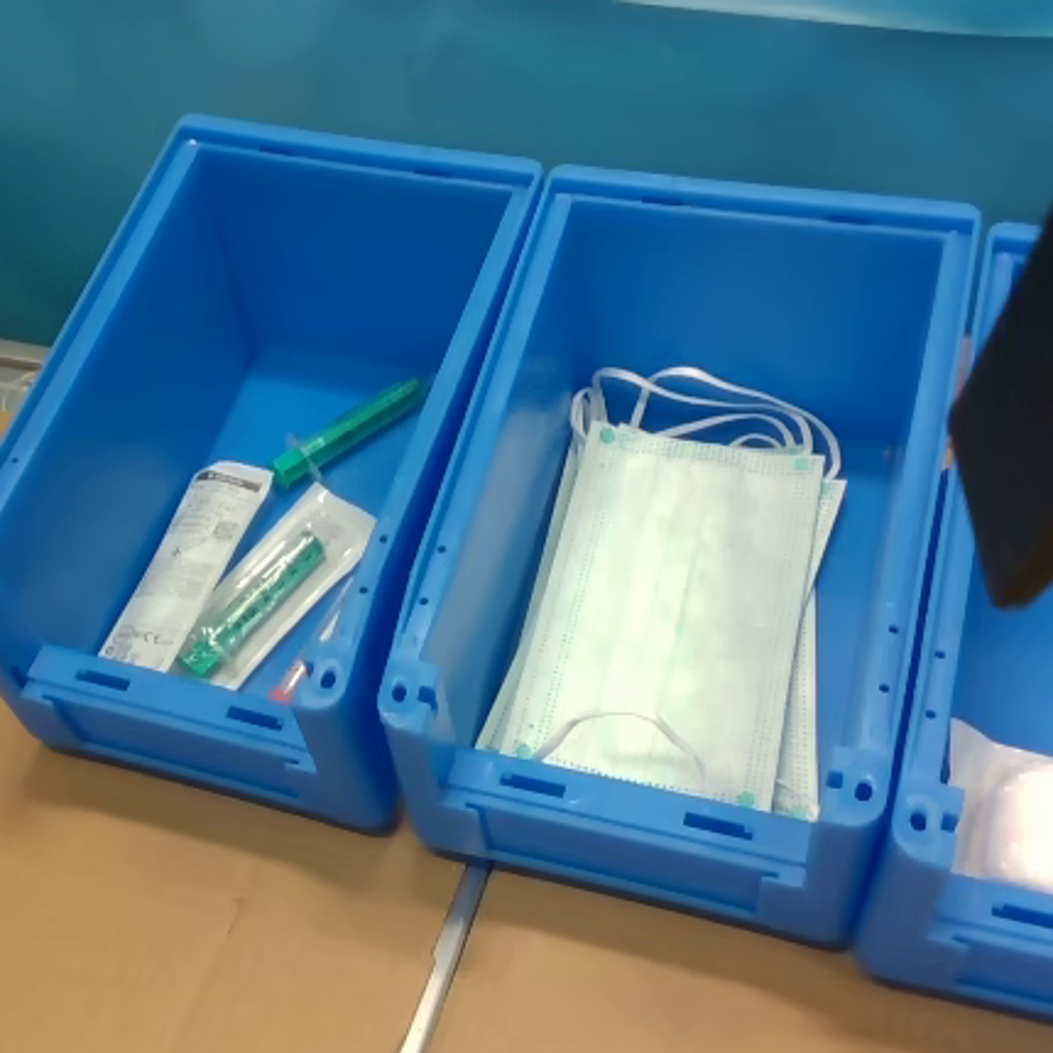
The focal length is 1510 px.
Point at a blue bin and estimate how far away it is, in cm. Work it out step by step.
Pixel: (287, 270)
Edge pixels: (152, 767), (296, 132)
Size in pixels = sqrt((296 - 152)^2 + (767 - 132)^2) = 651 px
True size ≈ 26.0 cm
Depth = focal length * true size / size in pixels = 1510 * 26.0 / 651 = 60.3 cm
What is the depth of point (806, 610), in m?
0.573
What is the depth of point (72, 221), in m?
0.825
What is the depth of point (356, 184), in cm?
60.9
